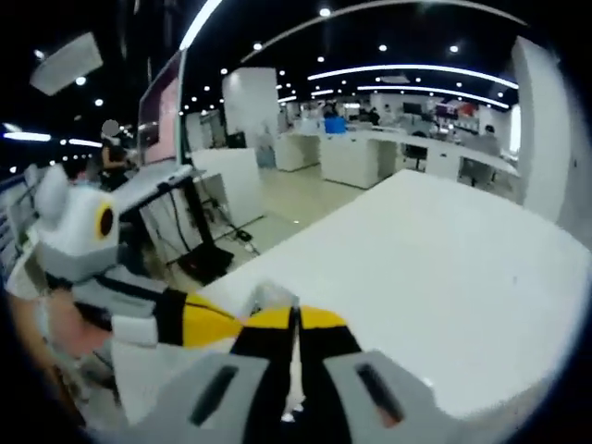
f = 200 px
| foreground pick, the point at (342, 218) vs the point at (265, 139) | The point at (342, 218). |
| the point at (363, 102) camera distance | 13.6 ft. |
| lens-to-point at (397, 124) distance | 12.1 ft. |
